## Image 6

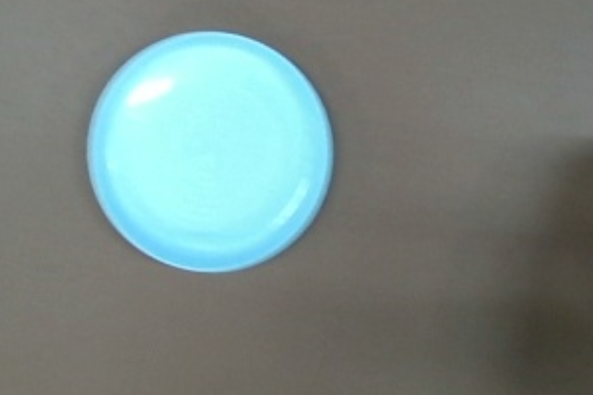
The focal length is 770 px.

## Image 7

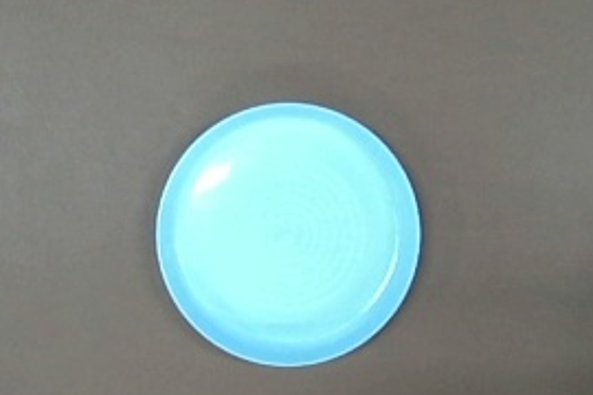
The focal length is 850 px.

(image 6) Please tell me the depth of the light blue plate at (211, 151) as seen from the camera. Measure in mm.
approximately 610 mm
